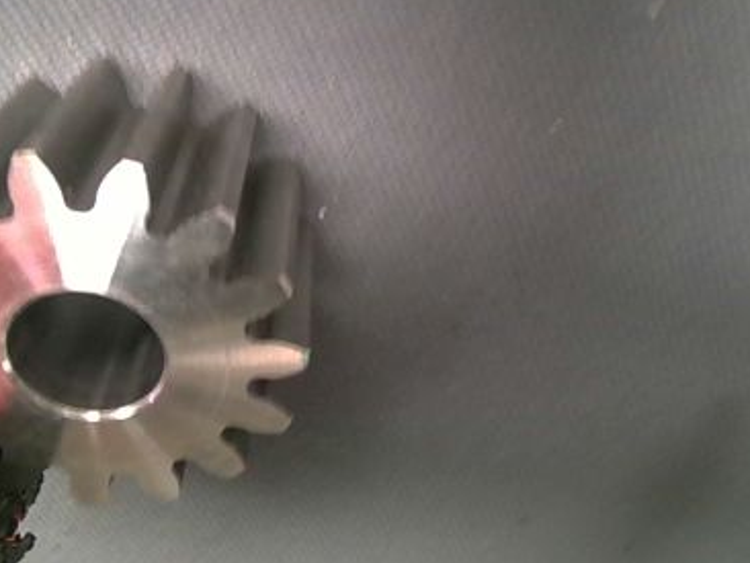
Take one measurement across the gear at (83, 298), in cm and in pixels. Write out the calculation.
Actual size ≈ 4.3 cm
Endpoints: (78, 85), (88, 500)
Apparent size = sqrt((88 - 78)^2 + (500 - 85)^2) = 415 px
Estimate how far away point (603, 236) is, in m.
0.10
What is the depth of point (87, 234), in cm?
6.7
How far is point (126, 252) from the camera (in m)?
0.07
